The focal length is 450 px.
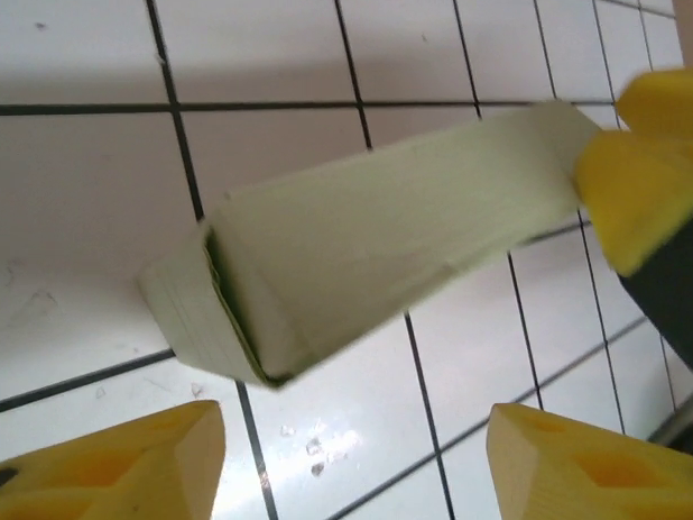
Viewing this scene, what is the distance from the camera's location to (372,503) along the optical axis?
0.22 metres

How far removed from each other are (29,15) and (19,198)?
0.225ft

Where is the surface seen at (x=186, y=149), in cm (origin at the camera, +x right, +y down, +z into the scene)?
(-6.8, -4.7, 19.0)

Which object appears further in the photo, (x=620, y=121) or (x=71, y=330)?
(x=620, y=121)

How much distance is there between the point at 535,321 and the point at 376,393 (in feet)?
0.47

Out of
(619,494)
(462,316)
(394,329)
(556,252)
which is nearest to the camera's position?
(619,494)

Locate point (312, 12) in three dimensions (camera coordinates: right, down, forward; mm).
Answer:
(-18, -130, 232)

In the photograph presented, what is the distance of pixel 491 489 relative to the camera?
10.66 inches

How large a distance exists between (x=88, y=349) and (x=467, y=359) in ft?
0.66

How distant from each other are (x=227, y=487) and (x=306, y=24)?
225 mm

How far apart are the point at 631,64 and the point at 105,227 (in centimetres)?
49.7

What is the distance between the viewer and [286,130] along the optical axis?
21.7cm

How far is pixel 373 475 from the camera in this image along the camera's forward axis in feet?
0.74

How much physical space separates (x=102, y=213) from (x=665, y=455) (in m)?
0.18

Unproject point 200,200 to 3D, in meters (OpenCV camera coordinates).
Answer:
(-0.063, -0.026, 0.191)

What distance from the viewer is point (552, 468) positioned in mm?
66

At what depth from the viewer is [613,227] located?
0.393 feet

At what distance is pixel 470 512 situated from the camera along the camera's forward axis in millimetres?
259

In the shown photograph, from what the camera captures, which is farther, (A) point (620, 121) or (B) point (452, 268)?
(A) point (620, 121)

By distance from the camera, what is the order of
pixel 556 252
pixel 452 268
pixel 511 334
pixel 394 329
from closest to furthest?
1. pixel 452 268
2. pixel 394 329
3. pixel 511 334
4. pixel 556 252

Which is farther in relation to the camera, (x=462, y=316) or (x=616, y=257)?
(x=462, y=316)

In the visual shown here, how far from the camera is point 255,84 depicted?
0.691 feet

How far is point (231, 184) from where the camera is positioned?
0.20 m
